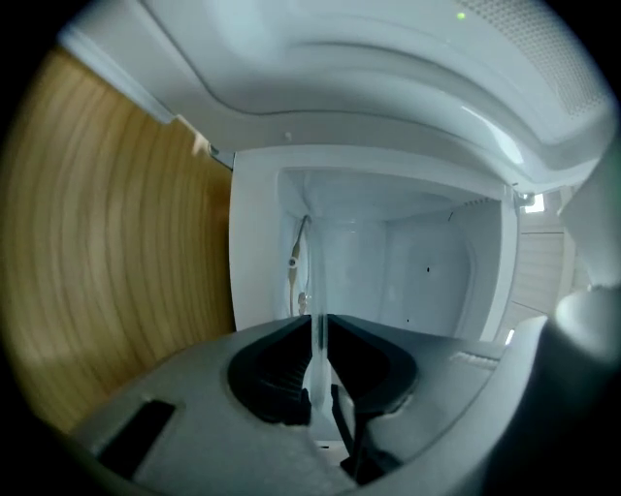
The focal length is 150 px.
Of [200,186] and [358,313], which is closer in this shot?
[200,186]

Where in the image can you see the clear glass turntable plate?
(318, 291)

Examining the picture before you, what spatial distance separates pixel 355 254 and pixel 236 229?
0.922ft

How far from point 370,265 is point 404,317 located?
13.0 centimetres

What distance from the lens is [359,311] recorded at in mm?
327

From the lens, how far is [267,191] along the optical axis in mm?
78

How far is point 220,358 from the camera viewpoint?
0.046 metres

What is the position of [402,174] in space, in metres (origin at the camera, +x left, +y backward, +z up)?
(-0.054, -0.074, 0.043)

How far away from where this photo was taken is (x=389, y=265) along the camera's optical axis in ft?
0.971

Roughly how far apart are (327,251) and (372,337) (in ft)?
0.860

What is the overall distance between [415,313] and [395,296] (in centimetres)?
6.2

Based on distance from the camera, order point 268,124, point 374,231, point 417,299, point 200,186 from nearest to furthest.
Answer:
point 268,124, point 200,186, point 417,299, point 374,231

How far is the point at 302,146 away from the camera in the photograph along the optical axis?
0.069 m

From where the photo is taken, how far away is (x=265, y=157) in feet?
0.237

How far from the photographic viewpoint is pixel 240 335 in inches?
2.63

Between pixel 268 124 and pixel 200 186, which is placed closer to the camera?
pixel 268 124

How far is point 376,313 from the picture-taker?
1.052ft

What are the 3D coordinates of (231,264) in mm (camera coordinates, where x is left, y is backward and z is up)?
(47, -79, -11)
